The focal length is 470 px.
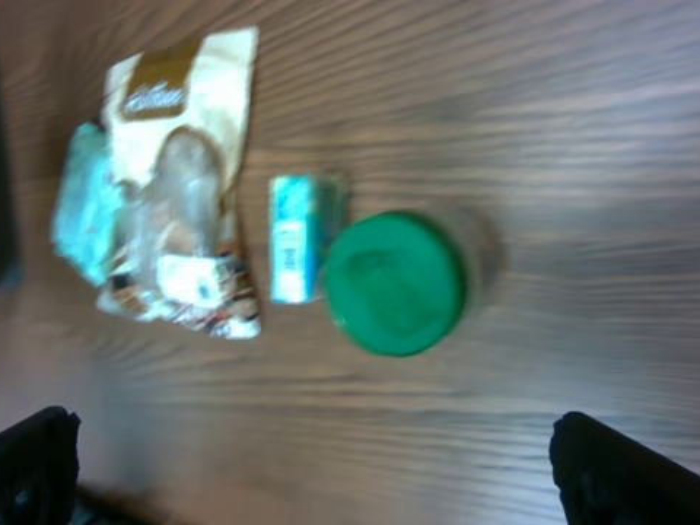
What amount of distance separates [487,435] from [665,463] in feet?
0.745

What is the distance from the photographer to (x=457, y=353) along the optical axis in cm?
28.9

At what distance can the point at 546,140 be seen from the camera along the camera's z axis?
24.7 cm

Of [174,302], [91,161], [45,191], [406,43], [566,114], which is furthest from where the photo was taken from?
[45,191]

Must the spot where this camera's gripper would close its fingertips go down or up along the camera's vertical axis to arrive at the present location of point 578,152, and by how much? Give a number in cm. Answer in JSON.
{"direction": "up", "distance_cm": 9.0}

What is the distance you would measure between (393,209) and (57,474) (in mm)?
239

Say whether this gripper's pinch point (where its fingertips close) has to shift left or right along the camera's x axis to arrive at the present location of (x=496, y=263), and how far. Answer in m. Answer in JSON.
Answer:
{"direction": "right", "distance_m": 0.087}

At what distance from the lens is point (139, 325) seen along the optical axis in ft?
1.455

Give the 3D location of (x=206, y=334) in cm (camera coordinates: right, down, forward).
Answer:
(-12.3, 6.2, 39.9)

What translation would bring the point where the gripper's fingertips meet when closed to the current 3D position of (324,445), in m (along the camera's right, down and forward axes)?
(-0.014, 0.102, 0.257)

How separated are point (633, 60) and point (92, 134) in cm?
41.1

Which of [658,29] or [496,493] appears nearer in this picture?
[658,29]

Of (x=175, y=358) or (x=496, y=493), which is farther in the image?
(x=175, y=358)

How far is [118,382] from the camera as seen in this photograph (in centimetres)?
47.7

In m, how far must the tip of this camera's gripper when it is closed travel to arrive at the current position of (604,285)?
0.202

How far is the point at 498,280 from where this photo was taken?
0.271 m

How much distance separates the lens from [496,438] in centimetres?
28.5

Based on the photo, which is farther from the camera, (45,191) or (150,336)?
(45,191)

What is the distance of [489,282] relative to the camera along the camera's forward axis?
0.897ft

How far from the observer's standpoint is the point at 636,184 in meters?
0.231

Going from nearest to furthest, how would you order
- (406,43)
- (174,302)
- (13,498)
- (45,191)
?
(13,498), (406,43), (174,302), (45,191)

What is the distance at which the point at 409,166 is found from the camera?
0.940ft

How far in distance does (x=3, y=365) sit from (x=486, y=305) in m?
0.647

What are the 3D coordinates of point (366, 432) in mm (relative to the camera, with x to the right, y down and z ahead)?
(11, 119, 331)

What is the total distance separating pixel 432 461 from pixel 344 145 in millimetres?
213

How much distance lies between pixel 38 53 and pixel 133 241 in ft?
0.850

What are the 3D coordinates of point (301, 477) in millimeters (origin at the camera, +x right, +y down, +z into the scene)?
(-39, 169, 369)
